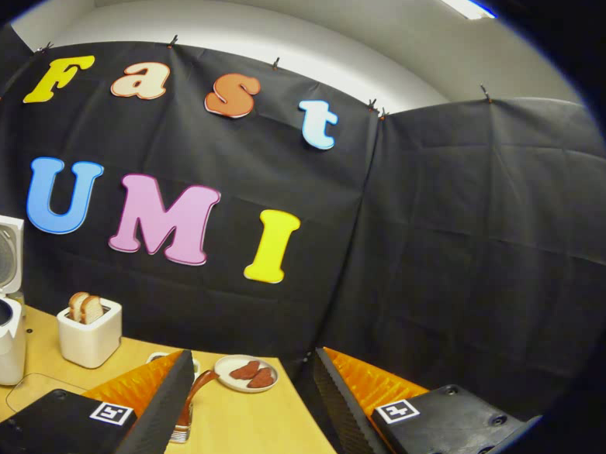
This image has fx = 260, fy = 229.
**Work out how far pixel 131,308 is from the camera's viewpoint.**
Roughly 69.2 centimeters from the viewpoint.

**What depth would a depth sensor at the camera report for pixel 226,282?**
About 85.5 centimeters.

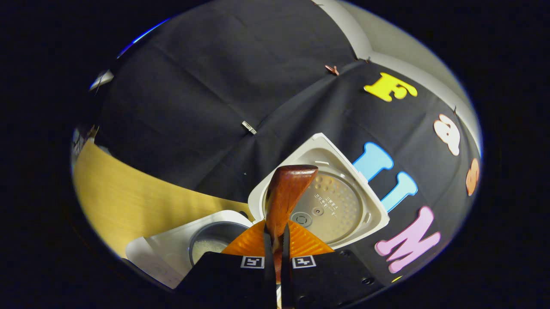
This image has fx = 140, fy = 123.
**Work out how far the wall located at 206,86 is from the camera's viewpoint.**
Roughly 59.8 centimeters from the viewpoint.

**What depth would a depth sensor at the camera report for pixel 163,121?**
About 55.7 centimeters.

